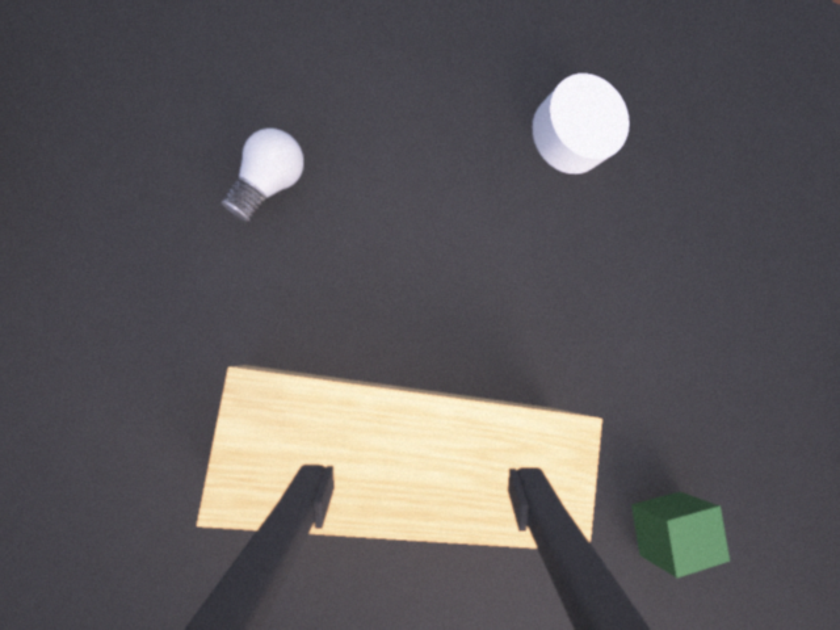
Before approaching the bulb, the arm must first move 6.9 centimeters to the left and 10.2 centimeters up.
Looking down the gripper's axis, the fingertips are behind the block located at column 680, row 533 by 5.7 centimeters.
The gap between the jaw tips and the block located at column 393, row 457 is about 2.7 centimeters.
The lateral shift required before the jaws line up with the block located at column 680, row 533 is 12.9 centimeters to the right.
